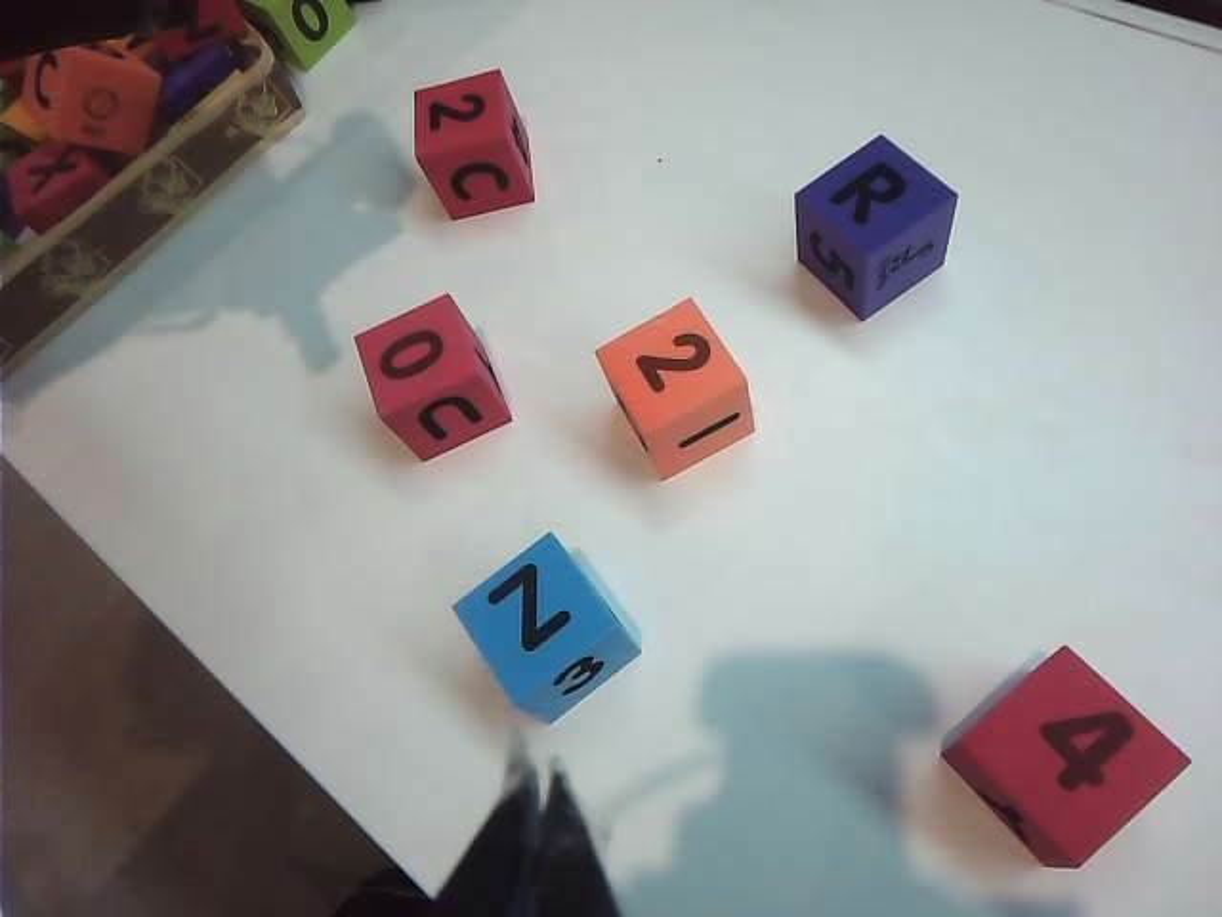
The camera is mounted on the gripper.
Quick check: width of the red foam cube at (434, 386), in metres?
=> ~0.056 m
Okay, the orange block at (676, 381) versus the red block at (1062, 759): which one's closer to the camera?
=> the red block
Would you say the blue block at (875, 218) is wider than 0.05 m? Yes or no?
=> yes
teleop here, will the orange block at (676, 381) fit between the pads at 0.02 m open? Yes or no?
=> no
